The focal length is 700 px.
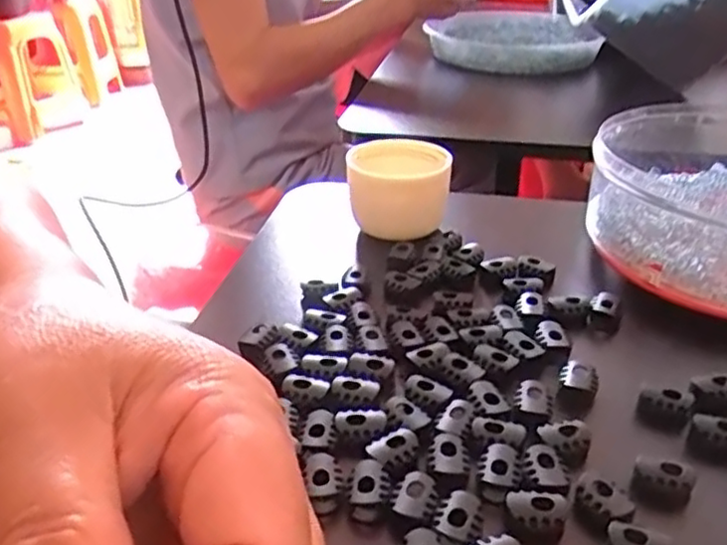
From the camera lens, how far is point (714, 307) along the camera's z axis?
35.3 centimetres

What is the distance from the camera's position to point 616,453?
0.317 metres

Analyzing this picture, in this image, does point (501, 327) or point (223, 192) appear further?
point (223, 192)

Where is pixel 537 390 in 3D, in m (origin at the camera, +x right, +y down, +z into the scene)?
(0.076, 0.052, 0.305)

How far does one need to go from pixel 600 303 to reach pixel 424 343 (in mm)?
101

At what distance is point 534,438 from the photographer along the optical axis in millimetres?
282

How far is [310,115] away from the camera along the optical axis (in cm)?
107.8

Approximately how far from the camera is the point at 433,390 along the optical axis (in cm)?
31.0

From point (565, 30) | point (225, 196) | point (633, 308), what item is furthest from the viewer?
point (225, 196)

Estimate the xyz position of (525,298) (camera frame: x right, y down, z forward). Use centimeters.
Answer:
(8.7, 1.4, 37.3)

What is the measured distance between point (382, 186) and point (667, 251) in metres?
0.172

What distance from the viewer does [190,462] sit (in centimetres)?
13.2

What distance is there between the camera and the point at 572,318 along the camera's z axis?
372 millimetres

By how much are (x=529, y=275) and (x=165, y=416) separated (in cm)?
29.1

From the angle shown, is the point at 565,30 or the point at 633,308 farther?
the point at 565,30

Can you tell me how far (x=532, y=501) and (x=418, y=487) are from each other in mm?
42

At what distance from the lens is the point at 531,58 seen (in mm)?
820

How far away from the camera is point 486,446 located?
0.279 m

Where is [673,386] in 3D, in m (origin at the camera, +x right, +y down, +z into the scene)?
(0.138, 0.051, 0.310)

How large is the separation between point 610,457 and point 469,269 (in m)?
0.135

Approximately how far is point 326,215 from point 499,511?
29.9 centimetres

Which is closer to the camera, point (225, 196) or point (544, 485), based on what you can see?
point (544, 485)

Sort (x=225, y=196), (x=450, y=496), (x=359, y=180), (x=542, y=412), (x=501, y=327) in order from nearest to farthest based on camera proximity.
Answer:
(x=450, y=496)
(x=542, y=412)
(x=501, y=327)
(x=359, y=180)
(x=225, y=196)
